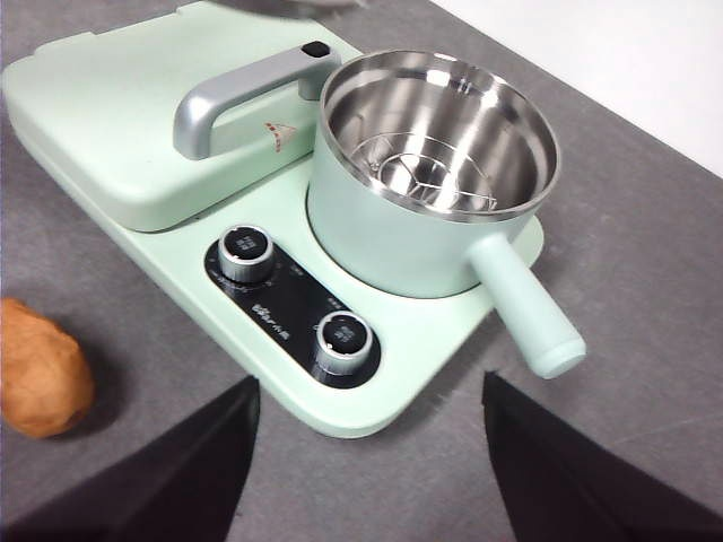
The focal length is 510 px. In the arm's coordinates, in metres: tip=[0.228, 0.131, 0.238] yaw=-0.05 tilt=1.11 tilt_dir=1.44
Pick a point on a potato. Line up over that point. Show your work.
Potato: pixel (49, 388)
Where the gripper would land: below the image
Gap right in the image: about -0.147 m
Gap up in the image: about 0.074 m
Image right, in the arm's axes = (cos(yaw), sin(yaw)) = (cos(-0.05), sin(-0.05)) = (0.999, -0.050)
Image up, in the arm's axes = (-sin(yaw), cos(yaw)) = (0.050, 0.999)
Move = gap right * image right + gap up * image up = -0.147 * (0.999, -0.050) + 0.074 * (0.050, 0.999) = (-0.143, 0.081) m
New position = tip + move = (0.228, 0.131) + (-0.143, 0.081) = (0.085, 0.212) m
Length of the move = sqrt((-0.143)^2 + 0.081^2) = 0.164 m
Already lined up (within 0.02 m)? 0.164 >= 0.02, so no
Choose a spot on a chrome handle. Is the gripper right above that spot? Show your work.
Chrome handle: pixel (310, 62)
Where the gripper would land: below the image
Gap right in the image: about -0.033 m
Gap up in the image: about 0.287 m
Image right, in the arm's axes = (cos(yaw), sin(yaw)) = (cos(-0.05), sin(-0.05)) = (0.999, -0.050)
Image up, in the arm's axes = (-sin(yaw), cos(yaw)) = (0.050, 0.999)
Move = gap right * image right + gap up * image up = -0.033 * (0.999, -0.050) + 0.287 * (0.050, 0.999) = (-0.019, 0.288) m
New position = tip + move = (0.228, 0.131) + (-0.019, 0.288) = (0.209, 0.419) m
Length of the move = sqrt((-0.019)^2 + 0.288^2) = 0.289 m
Lined up (within 0.02 m)? 0.289 >= 0.02, so no
